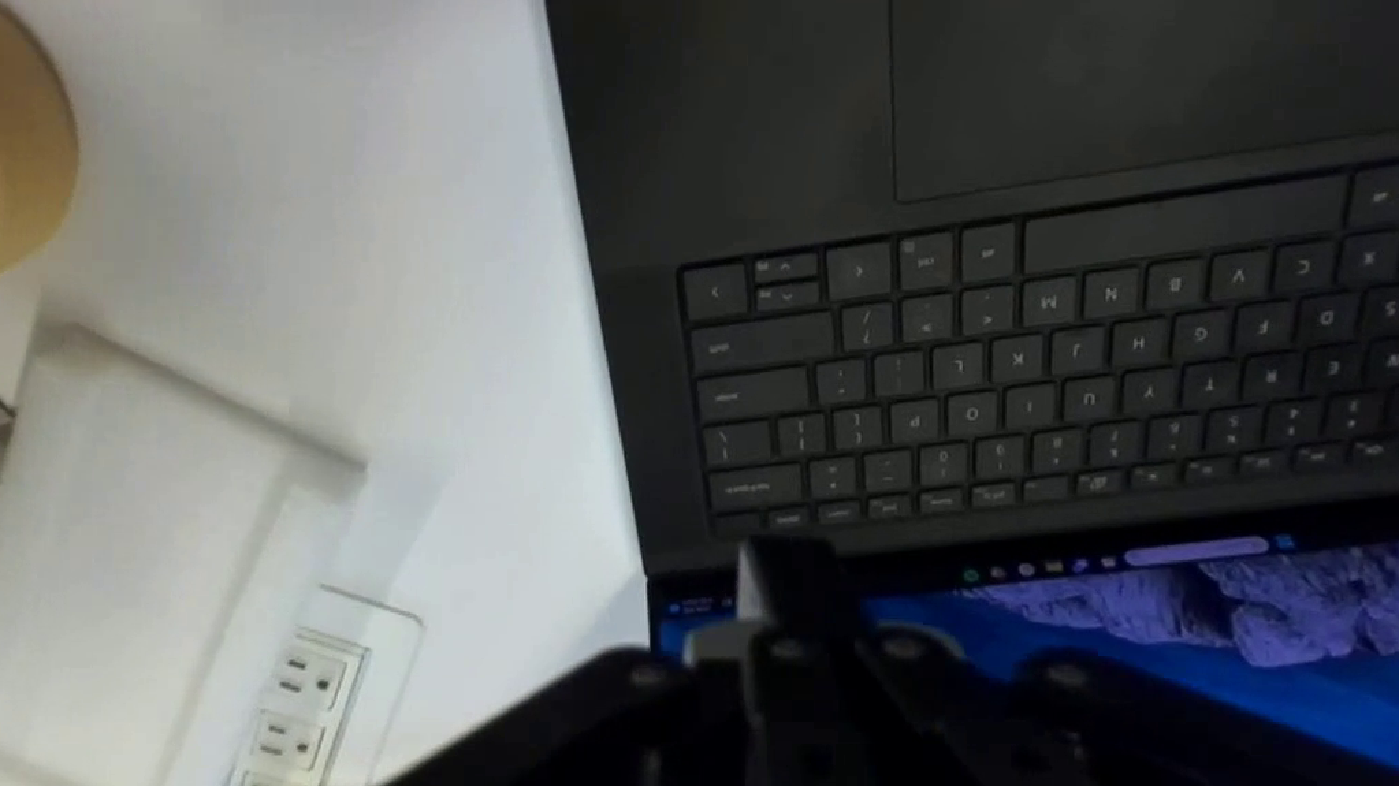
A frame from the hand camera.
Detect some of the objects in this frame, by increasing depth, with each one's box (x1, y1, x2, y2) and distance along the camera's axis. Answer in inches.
1. white power outlet: [272, 641, 349, 716], 16.1 in
2. white power outlet: [250, 711, 324, 776], 16.8 in

